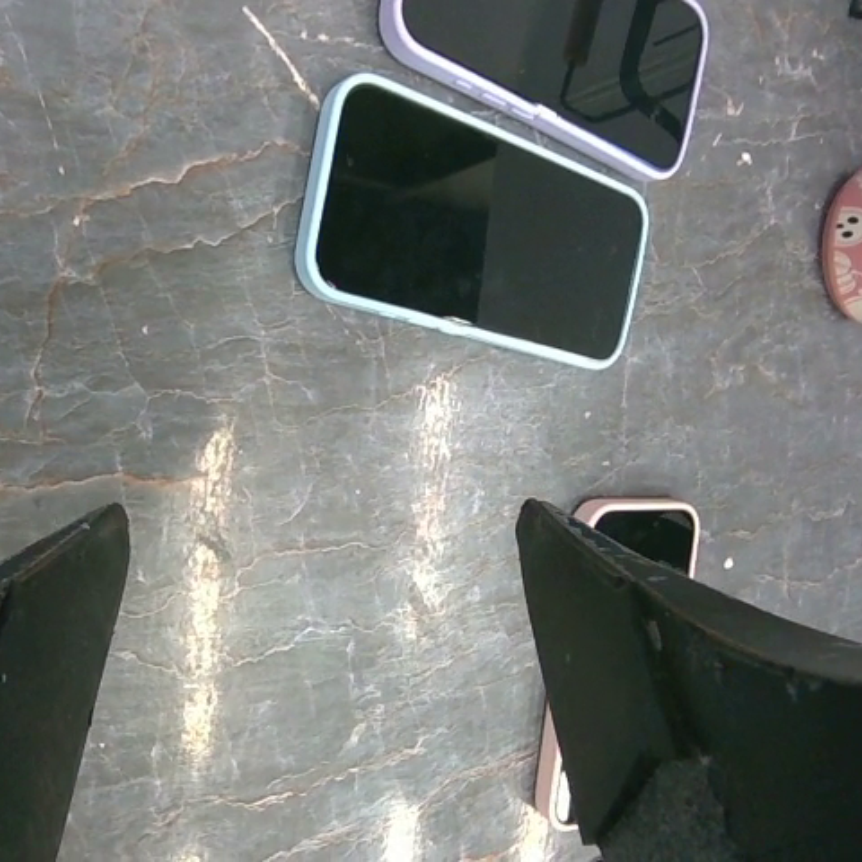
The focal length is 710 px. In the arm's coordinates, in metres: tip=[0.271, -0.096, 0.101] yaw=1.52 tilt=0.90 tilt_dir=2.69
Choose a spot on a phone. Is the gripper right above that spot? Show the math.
Phone: pixel (440, 223)
Where the gripper would land: (199, 474)
Gap right in the image ≈ 0.084 m
Gap up in the image ≈ 0.086 m
Image right, in the arm's axes = (cos(yaw), sin(yaw)) = (cos(1.52), sin(1.52)) = (0.051, 0.999)
Image up, in the arm's axes = (-sin(yaw), cos(yaw)) = (-0.999, 0.051)
Move = gap right × image right + gap up × image up = 0.084 × (0.051, 0.999) + 0.086 × (-0.999, 0.051) = (-0.082, 0.088) m
New position = tip + move = (0.271, -0.096) + (-0.082, 0.088) = (0.189, -0.008) m
Distance to move = √((-0.082)² + 0.088²) = 0.120 m
Lined up (within 0.02 m)? 0.120 ≥ 0.02, so no
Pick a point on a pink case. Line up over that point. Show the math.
Pink case: pixel (404, 49)
Where the gripper would land: (199, 474)
Gap right in the image ≈ 0.069 m
Gap up in the image ≈ 0.143 m
Image right, in the arm's axes = (cos(yaw), sin(yaw)) = (cos(1.52), sin(1.52)) = (0.051, 0.999)
Image up, in the arm's axes = (-sin(yaw), cos(yaw)) = (-0.999, 0.051)
Move = gap right × image right + gap up × image up = 0.069 × (0.051, 0.999) + 0.143 × (-0.999, 0.051) = (-0.139, 0.076) m
New position = tip + move = (0.271, -0.096) + (-0.139, 0.076) = (0.132, -0.020) m
Distance to move = √((-0.139)² + 0.076²) = 0.158 m
Lined up already (within 0.02 m)? 0.158 ≥ 0.02, so no
